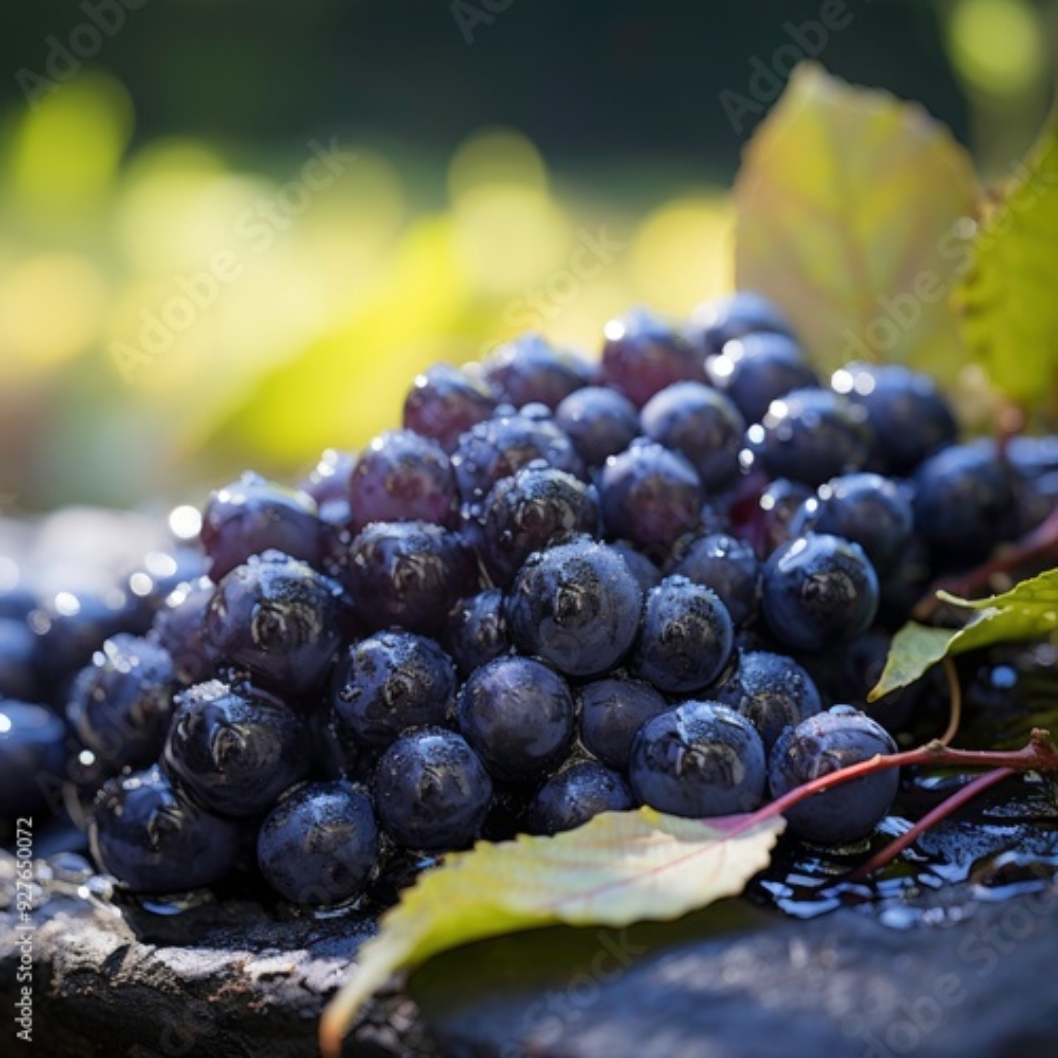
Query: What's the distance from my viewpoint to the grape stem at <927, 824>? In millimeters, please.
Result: Estimated at 253 millimeters.
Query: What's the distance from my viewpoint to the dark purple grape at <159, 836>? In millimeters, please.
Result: Estimated at 266 millimeters.
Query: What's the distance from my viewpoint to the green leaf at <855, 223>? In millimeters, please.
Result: Estimated at 334 millimeters.
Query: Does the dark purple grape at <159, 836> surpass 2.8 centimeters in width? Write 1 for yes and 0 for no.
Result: 0
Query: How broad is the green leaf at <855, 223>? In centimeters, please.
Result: It measures about 3.7 centimeters.
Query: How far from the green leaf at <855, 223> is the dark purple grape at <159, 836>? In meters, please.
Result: The distance is about 0.139 meters.
